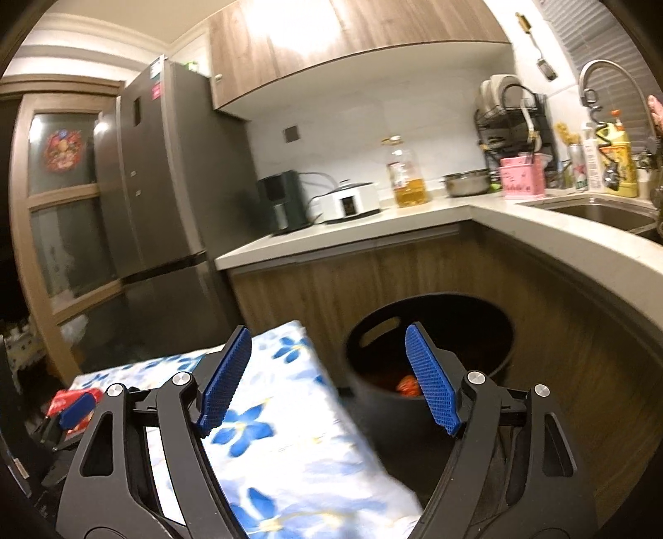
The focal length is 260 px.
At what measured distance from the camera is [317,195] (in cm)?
138.0

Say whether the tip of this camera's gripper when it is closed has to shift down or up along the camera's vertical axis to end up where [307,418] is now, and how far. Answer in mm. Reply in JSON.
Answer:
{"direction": "down", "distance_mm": 174}

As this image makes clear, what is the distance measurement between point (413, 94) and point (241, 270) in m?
1.27

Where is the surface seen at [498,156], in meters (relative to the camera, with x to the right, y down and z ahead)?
(0.914, -0.573, 1.041)

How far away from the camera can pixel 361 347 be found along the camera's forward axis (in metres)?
0.36

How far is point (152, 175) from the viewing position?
0.80 meters

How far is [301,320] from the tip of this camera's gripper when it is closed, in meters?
0.89

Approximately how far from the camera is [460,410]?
0.06 meters

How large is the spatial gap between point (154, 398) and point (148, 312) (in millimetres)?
1331

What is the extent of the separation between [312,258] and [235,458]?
73.0 cm

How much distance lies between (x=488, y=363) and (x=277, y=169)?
1410 millimetres

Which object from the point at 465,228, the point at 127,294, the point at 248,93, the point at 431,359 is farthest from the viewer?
the point at 127,294

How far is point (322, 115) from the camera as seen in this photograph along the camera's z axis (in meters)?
1.25

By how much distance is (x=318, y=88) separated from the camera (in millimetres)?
1120

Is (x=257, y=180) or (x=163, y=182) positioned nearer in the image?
(x=163, y=182)

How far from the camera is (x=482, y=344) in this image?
0.32 meters

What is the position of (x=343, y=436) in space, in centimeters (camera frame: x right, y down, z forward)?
(1.9, 21.4, 26.0)

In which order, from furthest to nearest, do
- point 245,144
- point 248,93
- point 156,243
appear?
1. point 245,144
2. point 248,93
3. point 156,243

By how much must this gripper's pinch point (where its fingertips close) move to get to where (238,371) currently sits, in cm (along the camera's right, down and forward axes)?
(-3.8, 0.7, -3.8)

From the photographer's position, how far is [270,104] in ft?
3.90

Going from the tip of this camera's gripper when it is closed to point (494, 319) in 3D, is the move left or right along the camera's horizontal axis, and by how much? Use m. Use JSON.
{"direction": "right", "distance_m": 0.232}

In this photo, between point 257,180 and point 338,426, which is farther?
point 257,180

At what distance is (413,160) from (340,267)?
2.040 feet

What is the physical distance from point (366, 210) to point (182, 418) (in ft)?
3.49

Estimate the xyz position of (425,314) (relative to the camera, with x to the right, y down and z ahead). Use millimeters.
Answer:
(161, 85, 393)

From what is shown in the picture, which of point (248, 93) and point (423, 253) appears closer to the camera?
point (423, 253)

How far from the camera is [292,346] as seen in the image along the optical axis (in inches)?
19.65
